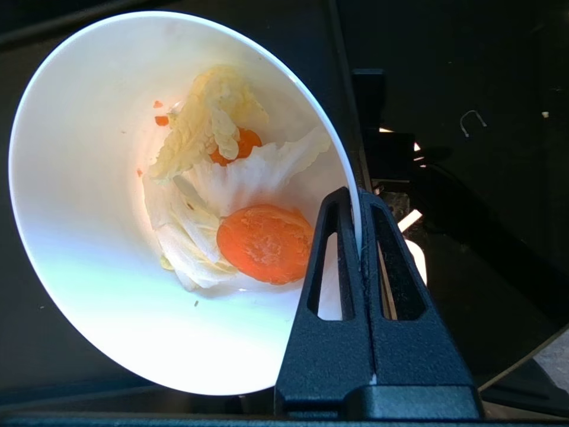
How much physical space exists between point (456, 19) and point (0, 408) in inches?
16.84

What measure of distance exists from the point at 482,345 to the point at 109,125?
24.5 centimetres

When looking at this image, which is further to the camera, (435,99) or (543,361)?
(543,361)

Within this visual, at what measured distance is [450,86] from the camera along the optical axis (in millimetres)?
198

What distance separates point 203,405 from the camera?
297 millimetres

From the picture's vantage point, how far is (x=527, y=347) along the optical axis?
230 mm

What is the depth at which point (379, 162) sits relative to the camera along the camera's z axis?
218mm

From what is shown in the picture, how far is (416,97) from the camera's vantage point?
20.3 cm

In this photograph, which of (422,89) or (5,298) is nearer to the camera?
(422,89)

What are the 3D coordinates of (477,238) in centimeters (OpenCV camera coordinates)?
(11.6, 1.5, 21.7)

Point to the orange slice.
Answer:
(265, 243)

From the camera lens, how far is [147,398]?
30.4 centimetres

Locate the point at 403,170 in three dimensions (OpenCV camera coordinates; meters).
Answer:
(0.069, -0.025, 0.216)

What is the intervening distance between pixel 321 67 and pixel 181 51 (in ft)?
0.299

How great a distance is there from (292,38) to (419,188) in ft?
0.360

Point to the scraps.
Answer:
(221,196)

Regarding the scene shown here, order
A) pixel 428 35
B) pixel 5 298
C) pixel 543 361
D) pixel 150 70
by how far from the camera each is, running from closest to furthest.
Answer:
1. pixel 150 70
2. pixel 428 35
3. pixel 5 298
4. pixel 543 361

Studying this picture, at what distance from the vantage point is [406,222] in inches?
8.83

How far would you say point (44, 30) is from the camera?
0.231m
